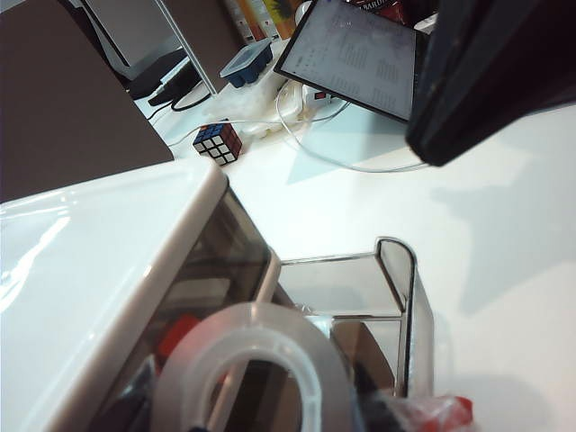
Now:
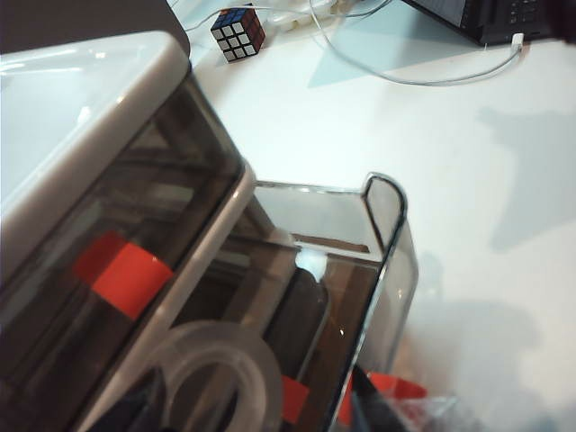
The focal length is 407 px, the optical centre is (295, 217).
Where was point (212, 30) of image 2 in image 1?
[194, 144]
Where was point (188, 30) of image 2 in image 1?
[171, 145]
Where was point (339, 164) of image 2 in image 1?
[325, 248]
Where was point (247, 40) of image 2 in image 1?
[227, 150]
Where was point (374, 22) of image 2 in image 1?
[337, 123]
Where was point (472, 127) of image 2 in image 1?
[438, 203]
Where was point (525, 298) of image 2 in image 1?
[515, 351]
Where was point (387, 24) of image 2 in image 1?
[348, 124]
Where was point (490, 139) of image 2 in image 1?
[455, 211]
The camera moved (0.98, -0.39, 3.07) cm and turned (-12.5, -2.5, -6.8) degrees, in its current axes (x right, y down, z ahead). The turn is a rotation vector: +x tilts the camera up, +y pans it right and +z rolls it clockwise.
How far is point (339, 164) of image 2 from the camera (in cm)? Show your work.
Same point in image 1: (325, 248)
Lens distortion: small
With the camera's turn undone = (325, 248) rotated by (12.5, 2.5, 6.8) degrees = (345, 163)
Disparity in x = 345 - 339 = 6 px, too small to triangulate
Depth: about 43.3 cm
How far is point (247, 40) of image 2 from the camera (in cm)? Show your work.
Same point in image 1: (227, 150)
Lens distortion: small
With the camera's turn undone = (227, 150) rotated by (12.5, 2.5, 6.8) degrees = (256, 48)
Disparity in x = 256 - 247 = 9 px, too small to triangulate
Depth: about 64.4 cm
